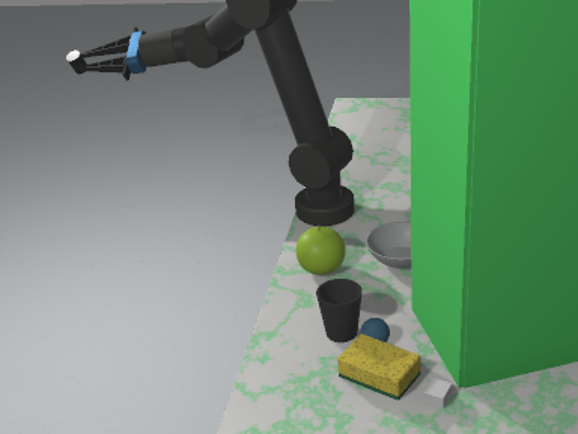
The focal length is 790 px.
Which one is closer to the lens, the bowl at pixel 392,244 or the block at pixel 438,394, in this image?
the block

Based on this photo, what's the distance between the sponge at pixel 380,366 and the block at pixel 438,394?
approximately 8.6 cm

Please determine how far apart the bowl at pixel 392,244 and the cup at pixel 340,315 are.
approximately 27.6 cm

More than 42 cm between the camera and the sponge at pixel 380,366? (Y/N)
Y

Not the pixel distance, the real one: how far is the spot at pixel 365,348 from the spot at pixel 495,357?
approximately 17.8 cm

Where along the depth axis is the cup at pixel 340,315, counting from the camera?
approximately 111.4 cm

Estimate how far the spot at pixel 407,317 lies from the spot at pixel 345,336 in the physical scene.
approximately 10.9 cm

